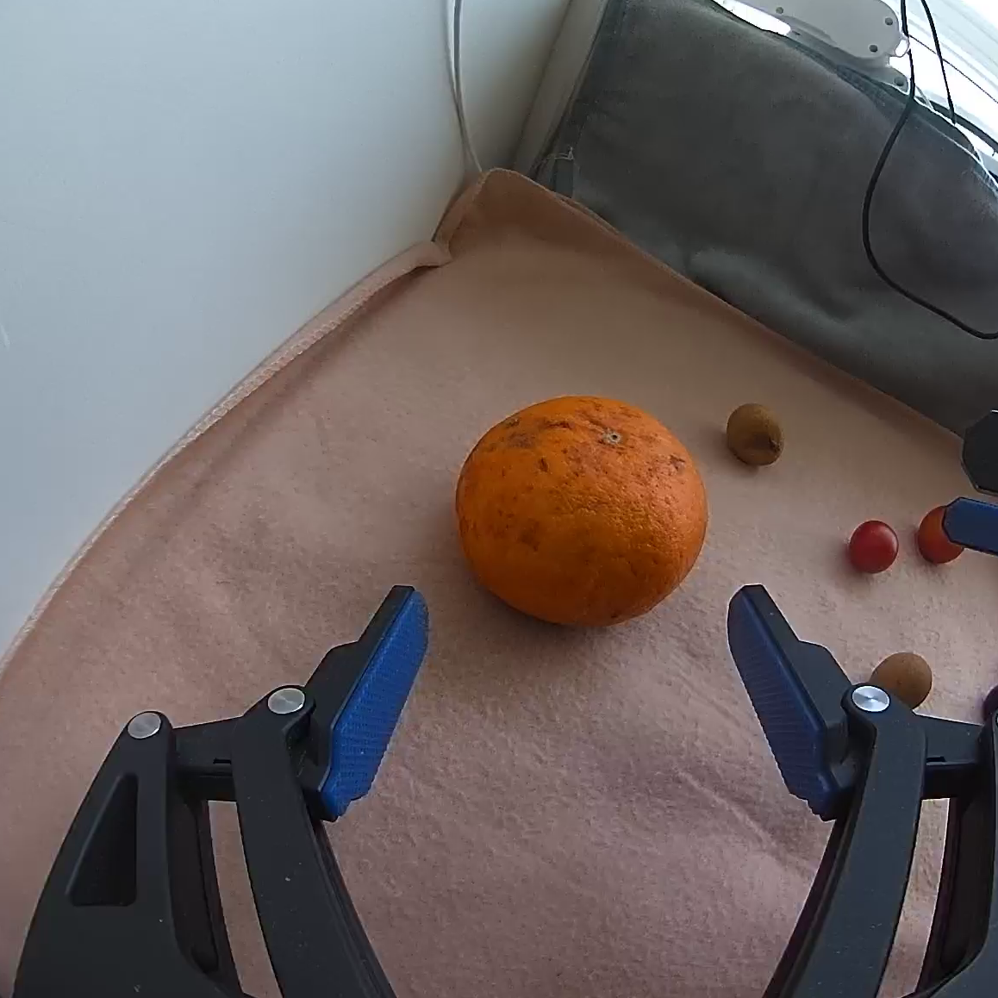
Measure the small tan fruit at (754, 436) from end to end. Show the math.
Physical size ≈ 2.8 cm
Edge pixels: (754, 403), (754, 464)
Size in pixels = 464 − 403 = 61 px
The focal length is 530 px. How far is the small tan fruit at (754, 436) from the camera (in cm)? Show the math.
Depth = focal length × physical size / size in pixels = 530 × 2.8 / 61 = 24.3 cm
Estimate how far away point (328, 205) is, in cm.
16.1
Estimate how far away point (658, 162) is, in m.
0.300
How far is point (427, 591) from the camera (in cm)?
14.2
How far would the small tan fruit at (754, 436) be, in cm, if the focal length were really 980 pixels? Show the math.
Depth = focal length × physical size / size in pixels = 980 × 2.8 / 61 = 45.0 cm
